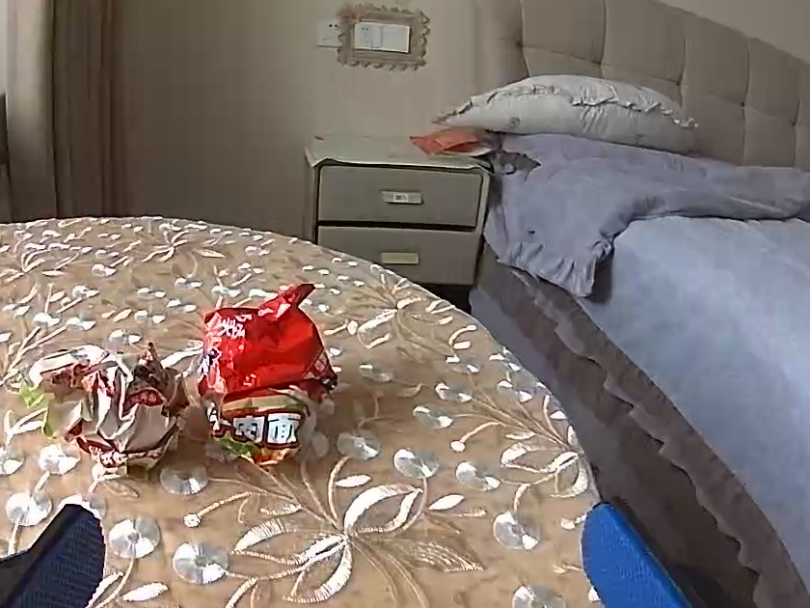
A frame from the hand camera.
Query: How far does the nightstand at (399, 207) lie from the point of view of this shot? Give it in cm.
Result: 153.4 cm
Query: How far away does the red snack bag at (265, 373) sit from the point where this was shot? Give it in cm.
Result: 31.1 cm
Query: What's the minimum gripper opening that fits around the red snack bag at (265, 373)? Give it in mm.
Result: 72 mm
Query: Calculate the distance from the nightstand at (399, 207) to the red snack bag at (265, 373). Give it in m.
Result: 1.295 m
